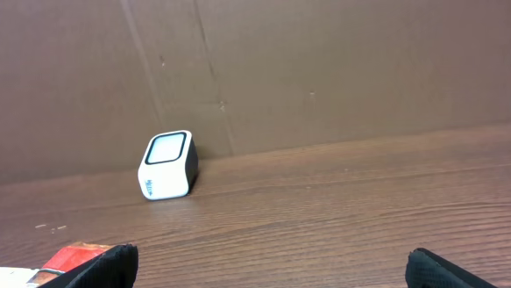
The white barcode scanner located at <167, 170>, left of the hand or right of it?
Left.

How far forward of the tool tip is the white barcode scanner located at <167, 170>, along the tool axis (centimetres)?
37.5 cm.

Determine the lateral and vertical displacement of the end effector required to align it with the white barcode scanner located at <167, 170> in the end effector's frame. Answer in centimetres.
Left: 18.7 cm / down: 16.0 cm.

